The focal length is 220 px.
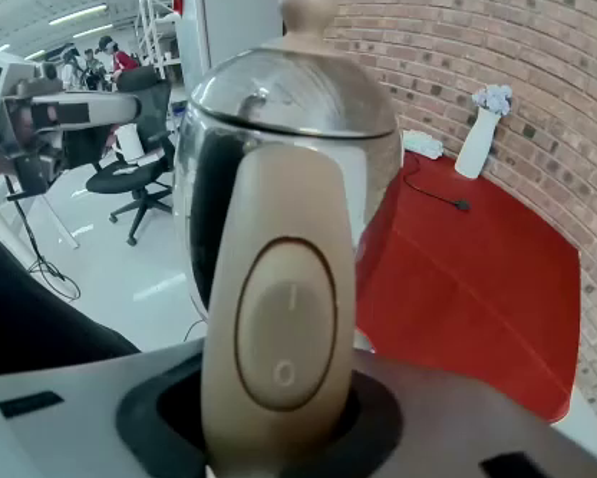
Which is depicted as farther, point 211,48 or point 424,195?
point 211,48

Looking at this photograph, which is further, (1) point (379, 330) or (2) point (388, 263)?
(2) point (388, 263)

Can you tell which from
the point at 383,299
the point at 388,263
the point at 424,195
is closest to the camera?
the point at 383,299

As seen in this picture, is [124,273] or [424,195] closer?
[424,195]

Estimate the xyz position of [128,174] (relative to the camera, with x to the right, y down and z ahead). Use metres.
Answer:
(-1.025, -0.390, 1.029)

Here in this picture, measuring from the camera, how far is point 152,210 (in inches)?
57.80

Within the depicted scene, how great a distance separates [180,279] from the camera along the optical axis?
3.621 feet

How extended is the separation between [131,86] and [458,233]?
6.690ft

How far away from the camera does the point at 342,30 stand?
836 mm

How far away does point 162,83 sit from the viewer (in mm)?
1160

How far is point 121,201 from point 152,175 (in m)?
0.866

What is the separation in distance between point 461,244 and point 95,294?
1682 millimetres

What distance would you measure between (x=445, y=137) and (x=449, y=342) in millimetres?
826

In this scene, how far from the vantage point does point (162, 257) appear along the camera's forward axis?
3.889ft

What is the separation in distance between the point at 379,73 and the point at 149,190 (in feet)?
6.256

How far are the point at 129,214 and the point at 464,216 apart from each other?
2010 mm

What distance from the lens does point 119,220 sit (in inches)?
53.28

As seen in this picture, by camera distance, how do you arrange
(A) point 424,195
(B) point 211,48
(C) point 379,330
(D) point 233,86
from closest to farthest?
1. (D) point 233,86
2. (C) point 379,330
3. (A) point 424,195
4. (B) point 211,48

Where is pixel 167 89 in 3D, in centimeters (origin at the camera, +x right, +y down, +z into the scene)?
(-92.8, -109.7, 118.1)

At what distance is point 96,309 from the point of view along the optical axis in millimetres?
882

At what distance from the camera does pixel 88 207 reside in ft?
4.677

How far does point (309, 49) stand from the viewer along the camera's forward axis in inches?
3.37

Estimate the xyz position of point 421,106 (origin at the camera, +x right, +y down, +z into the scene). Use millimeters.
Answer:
(544, -550, 790)
